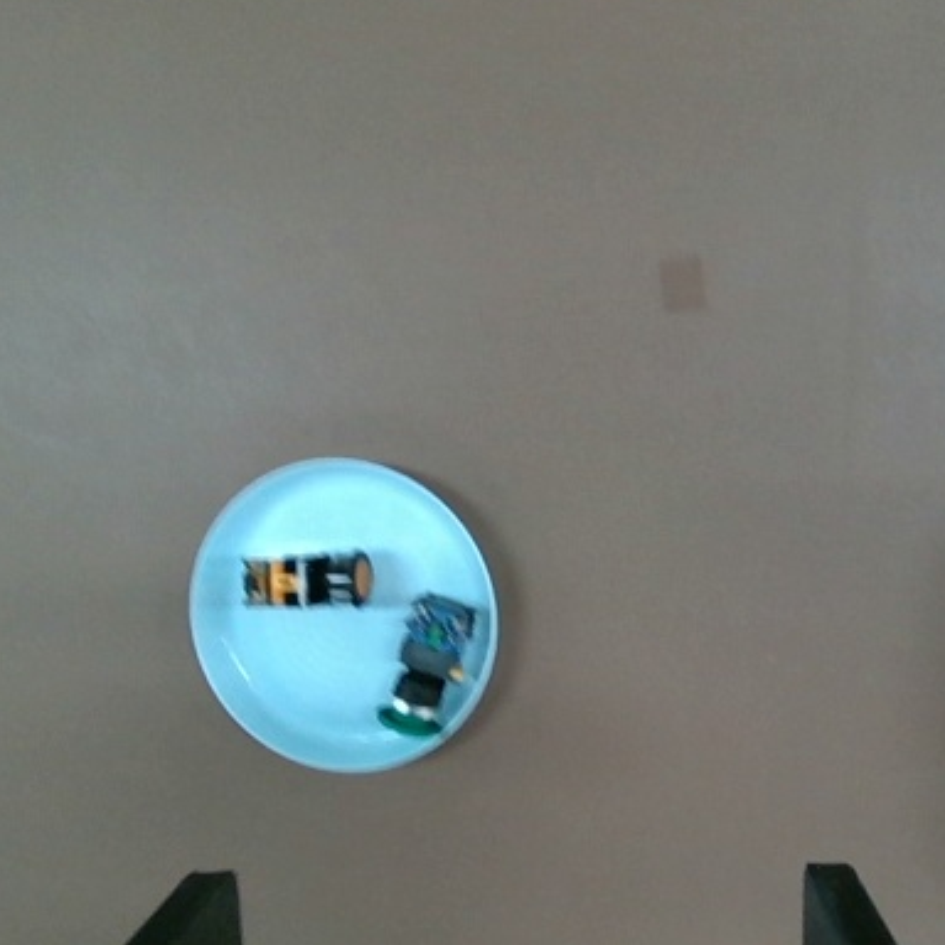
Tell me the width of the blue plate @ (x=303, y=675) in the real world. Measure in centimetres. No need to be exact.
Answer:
Approximately 19 cm.
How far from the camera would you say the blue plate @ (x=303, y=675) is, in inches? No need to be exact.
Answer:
Around 23 in.
